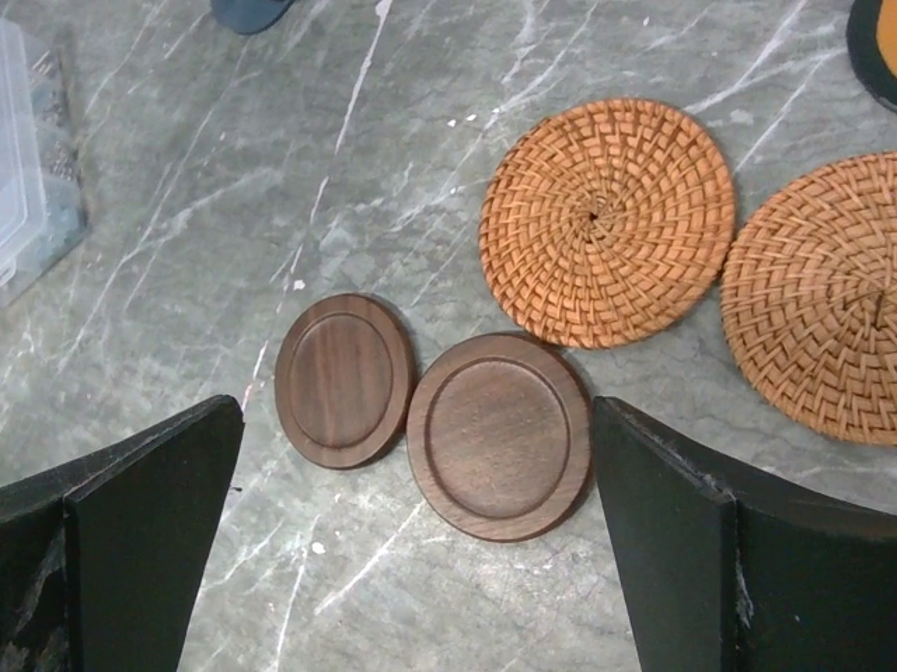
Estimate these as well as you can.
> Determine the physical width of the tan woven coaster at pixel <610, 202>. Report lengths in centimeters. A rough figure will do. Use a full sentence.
The tan woven coaster at pixel <610, 202> is roughly 11 centimeters across.
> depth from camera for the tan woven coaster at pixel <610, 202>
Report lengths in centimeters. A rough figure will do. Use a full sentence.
In this image, the depth of the tan woven coaster at pixel <610, 202> is roughly 25 centimeters.
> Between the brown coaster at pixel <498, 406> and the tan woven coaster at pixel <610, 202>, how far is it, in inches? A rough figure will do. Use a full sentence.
Measured in 3D, the distance from the tan woven coaster at pixel <610, 202> to the brown coaster at pixel <498, 406> is 4 inches.
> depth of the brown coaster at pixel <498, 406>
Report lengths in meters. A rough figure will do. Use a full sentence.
In camera coordinates, the brown coaster at pixel <498, 406> has a depth of 0.27 meters.
